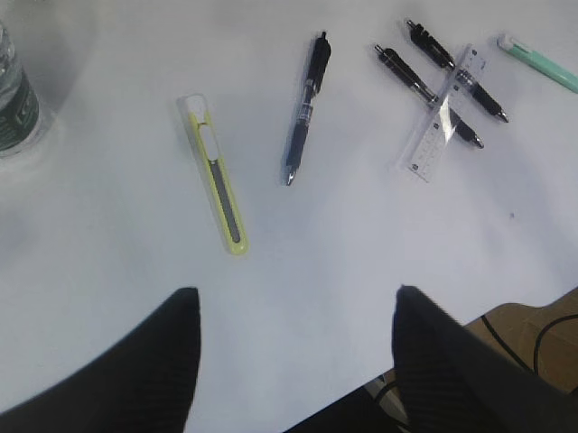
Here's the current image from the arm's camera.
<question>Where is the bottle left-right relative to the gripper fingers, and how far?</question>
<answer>The sideways correction needed to align the end effector with the bottle is 16.1 centimeters to the left.</answer>
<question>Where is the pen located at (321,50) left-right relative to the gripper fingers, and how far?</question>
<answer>The sideways correction needed to align the end effector with the pen located at (321,50) is 2.4 centimeters to the right.</answer>
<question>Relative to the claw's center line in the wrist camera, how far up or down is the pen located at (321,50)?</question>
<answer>The TCP, moving up or down in the tool frame to center on the pen located at (321,50), needs to go 5.6 centimeters up.</answer>
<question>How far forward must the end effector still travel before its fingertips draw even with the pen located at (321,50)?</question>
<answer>Depth-wise, along the approach, the pen located at (321,50) lies in front of the fingers by 31.7 centimeters.</answer>
